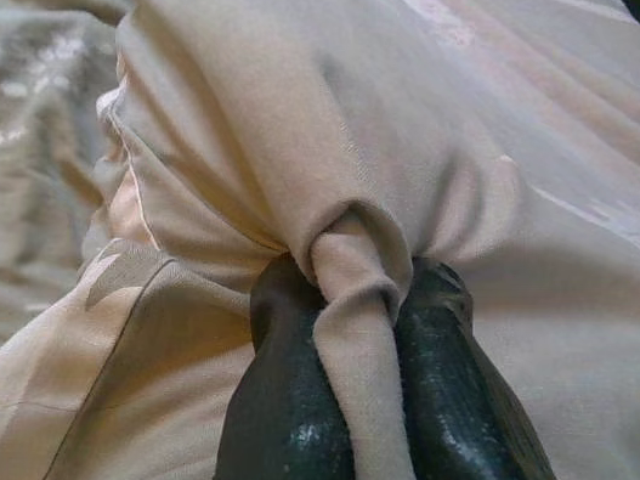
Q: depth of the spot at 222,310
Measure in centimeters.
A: roughly 11.0 cm
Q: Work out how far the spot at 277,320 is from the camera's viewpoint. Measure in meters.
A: roughly 0.067 m
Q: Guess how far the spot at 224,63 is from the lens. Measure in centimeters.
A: roughly 9.2 cm
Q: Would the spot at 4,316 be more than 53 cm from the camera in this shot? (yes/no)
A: no
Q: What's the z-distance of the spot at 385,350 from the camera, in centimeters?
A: roughly 6.1 cm
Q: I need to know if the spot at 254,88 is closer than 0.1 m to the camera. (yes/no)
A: yes
